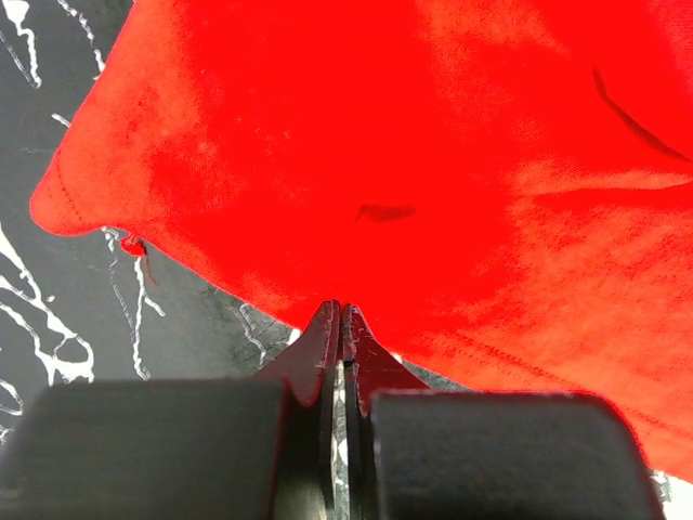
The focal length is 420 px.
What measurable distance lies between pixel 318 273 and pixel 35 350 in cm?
13.6

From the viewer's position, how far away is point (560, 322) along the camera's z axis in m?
0.157

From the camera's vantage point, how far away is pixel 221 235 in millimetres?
155

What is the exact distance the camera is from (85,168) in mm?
144

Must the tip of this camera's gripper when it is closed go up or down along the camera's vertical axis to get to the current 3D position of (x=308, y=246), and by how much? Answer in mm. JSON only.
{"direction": "up", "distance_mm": 26}

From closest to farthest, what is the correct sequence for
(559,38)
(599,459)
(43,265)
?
(599,459), (559,38), (43,265)

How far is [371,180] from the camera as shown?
14.2cm

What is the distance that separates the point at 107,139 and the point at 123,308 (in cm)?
7.0

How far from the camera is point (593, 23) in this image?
0.123m

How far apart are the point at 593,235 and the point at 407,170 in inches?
2.76

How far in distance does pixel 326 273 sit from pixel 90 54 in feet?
0.377

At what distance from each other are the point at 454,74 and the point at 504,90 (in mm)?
16

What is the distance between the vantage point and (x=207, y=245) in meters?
0.158

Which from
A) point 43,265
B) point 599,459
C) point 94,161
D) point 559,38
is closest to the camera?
point 599,459

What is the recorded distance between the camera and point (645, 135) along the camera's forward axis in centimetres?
12.9

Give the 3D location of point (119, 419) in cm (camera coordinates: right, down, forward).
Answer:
(-1.8, 1.2, 3.2)

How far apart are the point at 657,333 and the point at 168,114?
191 mm

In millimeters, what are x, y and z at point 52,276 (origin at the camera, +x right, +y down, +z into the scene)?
(-124, 5, 175)

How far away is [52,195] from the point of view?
14.4 cm

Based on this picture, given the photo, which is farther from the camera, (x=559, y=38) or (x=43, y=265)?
(x=43, y=265)

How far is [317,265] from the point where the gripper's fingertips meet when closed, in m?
0.022

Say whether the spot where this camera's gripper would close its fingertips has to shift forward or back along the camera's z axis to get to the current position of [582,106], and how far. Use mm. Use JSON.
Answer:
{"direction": "back", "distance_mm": 20}

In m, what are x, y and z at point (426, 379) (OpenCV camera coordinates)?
(0.032, 0.047, 0.171)

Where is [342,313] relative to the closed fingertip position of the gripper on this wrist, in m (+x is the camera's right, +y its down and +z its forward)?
(0.000, -0.003, -0.014)

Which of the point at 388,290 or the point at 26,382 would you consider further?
the point at 26,382

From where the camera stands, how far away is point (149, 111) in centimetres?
14.1

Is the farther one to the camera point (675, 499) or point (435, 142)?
point (675, 499)
